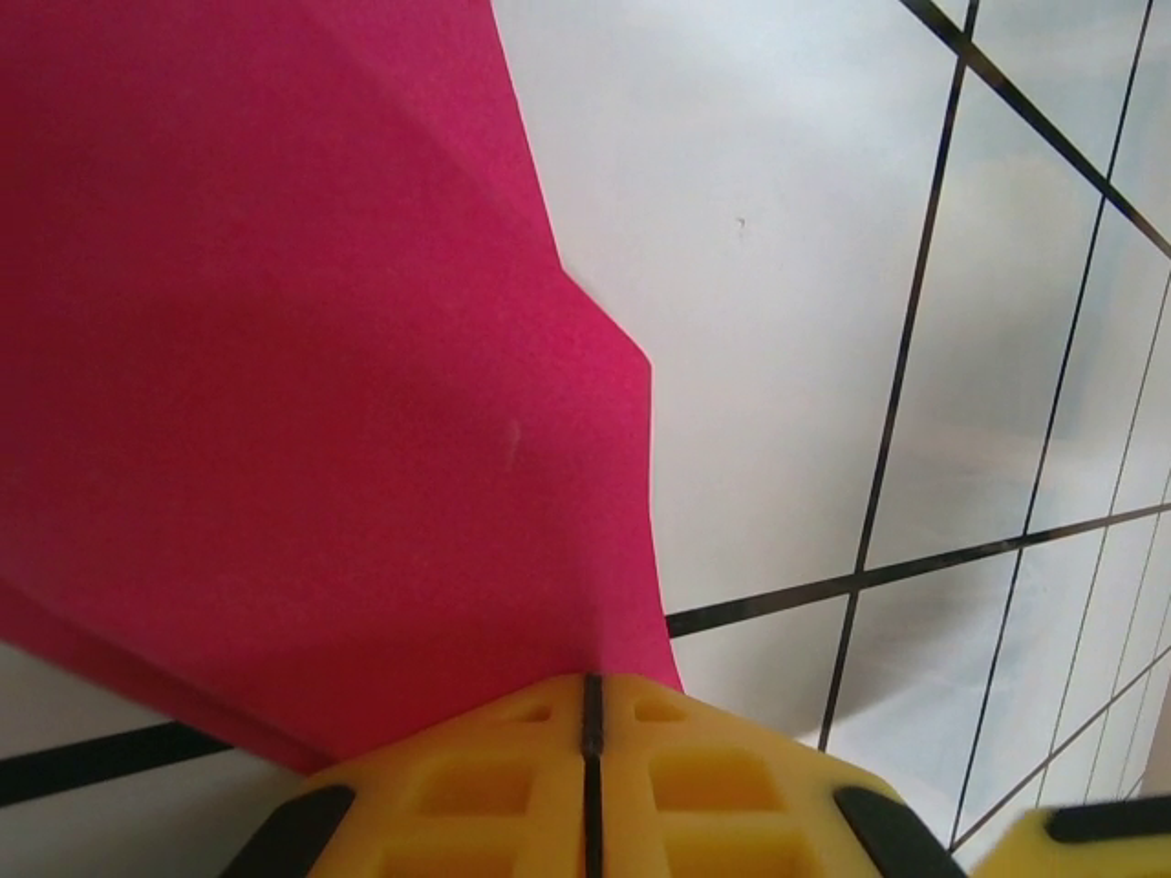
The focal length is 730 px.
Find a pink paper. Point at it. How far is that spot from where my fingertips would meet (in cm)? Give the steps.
Where the fingertips would meet: pixel (593, 706), depth ≈ 9.4 cm
Pink paper: pixel (326, 434), depth ≈ 6.3 cm
Forward = object depth - fingertip depth = 6.3 - 9.4 = -3.1 cm
Right of the fingertips ≈ -2.4 cm
Down from the fingertips ≈ -3.5 cm
Total distance = √(forward² + right² + down²) = √((-3.1)² + (-2.4)² + (-3.5)²) = 5.3 cm
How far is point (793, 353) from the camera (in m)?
0.112
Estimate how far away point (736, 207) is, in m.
0.096
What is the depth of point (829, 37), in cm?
10.2
